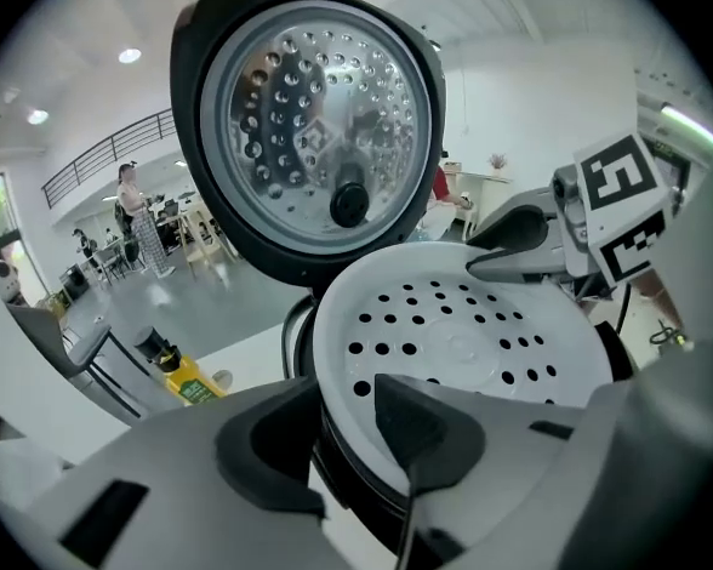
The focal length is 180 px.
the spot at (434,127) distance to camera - 17.1 centimeters.
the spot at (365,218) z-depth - 19.7 centimeters.
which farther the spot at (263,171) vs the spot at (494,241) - The spot at (494,241).
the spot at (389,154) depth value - 17.2 centimeters.
